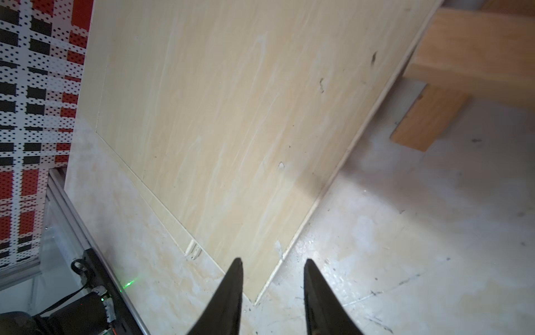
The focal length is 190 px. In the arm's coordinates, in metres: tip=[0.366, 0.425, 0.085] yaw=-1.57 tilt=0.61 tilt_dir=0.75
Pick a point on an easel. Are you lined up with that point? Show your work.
Easel: pixel (478, 57)
Going straight down, the gripper lands at: (299, 235)
Offset right in the image ~ 0.082 m
Offset up in the image ~ 0.092 m
Image right, in the arm's axes = (cos(yaw), sin(yaw)) = (cos(-1.57), sin(-1.57)) = (0.001, -1.000)
Image up, in the arm's axes = (-sin(yaw), cos(yaw)) = (1.000, 0.001)
Move = offset right * image right + offset up * image up = 0.082 * (0.001, -1.000) + 0.092 * (1.000, 0.001) = (0.092, -0.082) m
Target = tip + move = (0.366, 0.425) + (0.092, -0.082) = (0.458, 0.343) m
Length of the move = sqrt(0.092**2 + (-0.082)**2) = 0.123 m
Lined up (within 0.02 m)? 0.123 >= 0.02, so no
